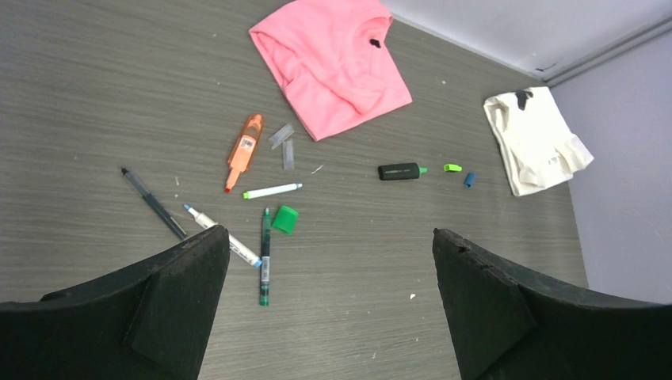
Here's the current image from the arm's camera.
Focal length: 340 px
**Suppose a light puff of air blows the black pen seen at (129, 176) slightly toward the camera's left. Do the black pen seen at (129, 176) and the green cap seen at (288, 215) end up further apart or closer together?
A. further apart
B. closer together**
A. further apart

**Pulling a string tight with the black pen seen at (129, 176) as the anchor and the green cap seen at (288, 215) as the far end, which way does it stretch in the image, right or left?
A. left
B. right**
B. right

**With a gradient filter shading the lower part of the frame, which of the slim green pen seen at (265, 285) or the green cap seen at (288, 215) receives heavier shading?
A. the slim green pen
B. the green cap**
A. the slim green pen

